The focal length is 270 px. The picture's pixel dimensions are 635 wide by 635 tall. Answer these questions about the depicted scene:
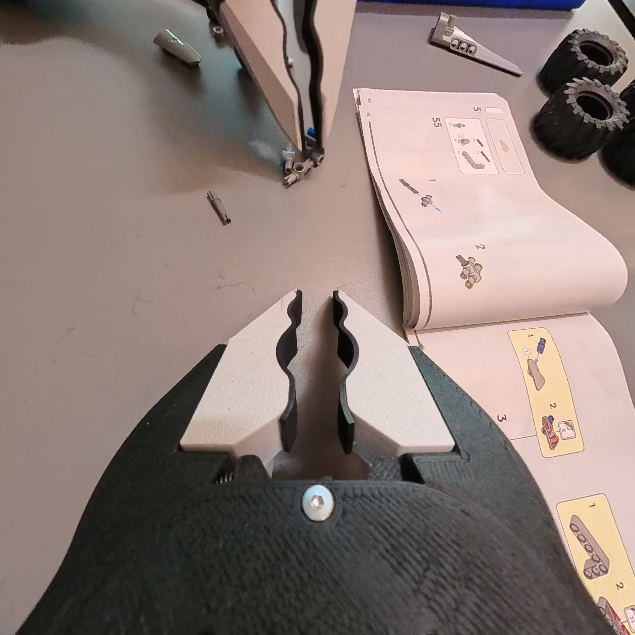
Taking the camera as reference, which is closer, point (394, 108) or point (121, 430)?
point (121, 430)

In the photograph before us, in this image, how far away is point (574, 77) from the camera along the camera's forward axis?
216 millimetres

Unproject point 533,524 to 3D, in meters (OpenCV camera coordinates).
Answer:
(0.041, 0.039, 0.050)

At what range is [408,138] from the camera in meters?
0.197

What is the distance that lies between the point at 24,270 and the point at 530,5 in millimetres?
478

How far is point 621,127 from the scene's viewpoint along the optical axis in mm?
192

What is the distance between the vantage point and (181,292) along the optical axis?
0.149m

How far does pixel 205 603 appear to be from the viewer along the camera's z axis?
0.127 feet

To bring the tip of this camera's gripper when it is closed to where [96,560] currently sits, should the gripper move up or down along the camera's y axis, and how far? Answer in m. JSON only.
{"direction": "down", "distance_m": 0.056}

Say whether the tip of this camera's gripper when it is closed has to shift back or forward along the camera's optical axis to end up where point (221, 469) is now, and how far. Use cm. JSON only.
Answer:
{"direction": "back", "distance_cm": 9.3}

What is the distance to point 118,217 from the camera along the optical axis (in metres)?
0.157

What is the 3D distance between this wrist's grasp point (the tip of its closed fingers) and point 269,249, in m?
0.041

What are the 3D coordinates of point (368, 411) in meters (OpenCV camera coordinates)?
(0.014, 0.025, 0.071)

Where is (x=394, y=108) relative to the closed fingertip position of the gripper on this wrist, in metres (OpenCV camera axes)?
(0.059, -0.145, 0.051)

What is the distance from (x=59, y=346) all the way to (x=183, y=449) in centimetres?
12.2

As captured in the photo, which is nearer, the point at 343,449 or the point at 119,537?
the point at 119,537

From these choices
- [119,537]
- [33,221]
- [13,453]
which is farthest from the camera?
[33,221]

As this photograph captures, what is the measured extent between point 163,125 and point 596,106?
1.057 ft

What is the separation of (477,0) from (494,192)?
0.223 metres

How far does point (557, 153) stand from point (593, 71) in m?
0.069

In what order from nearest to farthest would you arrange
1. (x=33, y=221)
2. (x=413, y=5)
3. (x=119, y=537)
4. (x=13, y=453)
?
(x=119, y=537) → (x=13, y=453) → (x=33, y=221) → (x=413, y=5)

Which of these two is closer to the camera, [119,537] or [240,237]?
[119,537]

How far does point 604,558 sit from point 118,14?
463mm

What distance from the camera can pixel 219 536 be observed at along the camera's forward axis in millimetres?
45

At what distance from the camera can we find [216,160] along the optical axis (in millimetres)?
176

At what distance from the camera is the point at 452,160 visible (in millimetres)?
197

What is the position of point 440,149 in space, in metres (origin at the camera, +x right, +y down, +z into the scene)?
(0.091, -0.125, 0.198)
